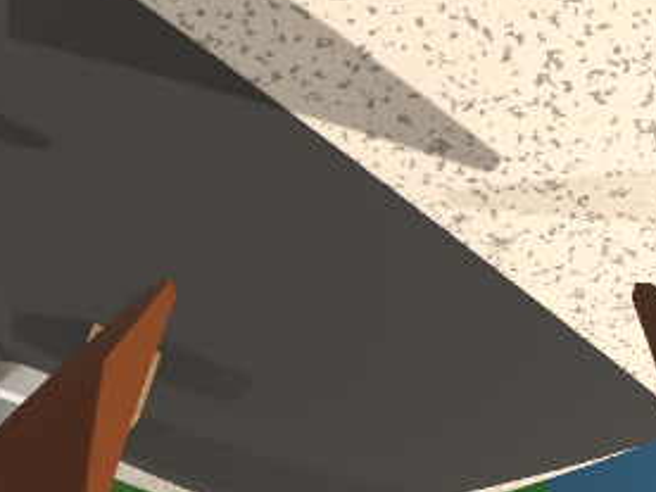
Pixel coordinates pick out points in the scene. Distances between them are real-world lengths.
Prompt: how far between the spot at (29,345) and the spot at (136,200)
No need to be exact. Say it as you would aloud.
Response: Fifteen centimetres.

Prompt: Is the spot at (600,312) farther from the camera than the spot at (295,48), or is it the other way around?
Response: The spot at (600,312).

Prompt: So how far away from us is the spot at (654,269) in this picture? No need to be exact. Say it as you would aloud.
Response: Sixteen centimetres.

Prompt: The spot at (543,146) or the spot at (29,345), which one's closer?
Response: The spot at (543,146).

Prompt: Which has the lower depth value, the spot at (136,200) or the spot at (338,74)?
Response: The spot at (338,74).

